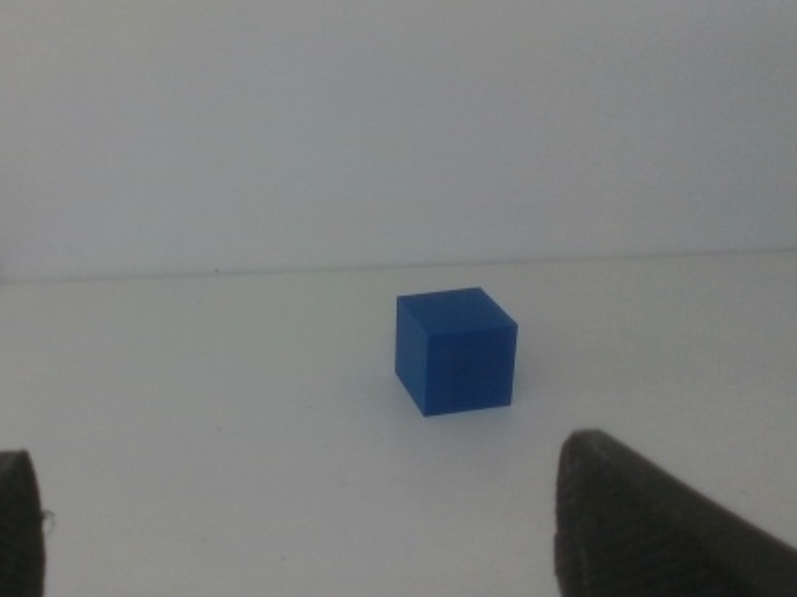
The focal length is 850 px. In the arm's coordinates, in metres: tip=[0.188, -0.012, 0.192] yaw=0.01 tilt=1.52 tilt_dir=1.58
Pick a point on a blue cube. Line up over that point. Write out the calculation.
Blue cube: pixel (455, 330)
Spot straight below the gripper: below the image
Offset right in the image ≈ 0.089 m
Offset up in the image ≈ 0.302 m
Image right, in the arm's axes = (cos(yaw), sin(yaw)) = (cos(0.01), sin(0.01)) = (1.000, 0.010)
Image up, in the arm's axes = (-sin(yaw), cos(yaw)) = (-0.010, 1.000)
Move = offset right × image right + offset up × image up = 0.089 × (1.000, 0.010) + 0.302 × (-0.010, 1.000) = (0.086, 0.303) m
Target = tip + move = (0.188, -0.012) + (0.086, 0.303) = (0.274, 0.291) m
Distance to move = √(0.086² + 0.303²) = 0.315 m
Lined up before the move (within 0.02 m)? 0.315 ≥ 0.02, so no
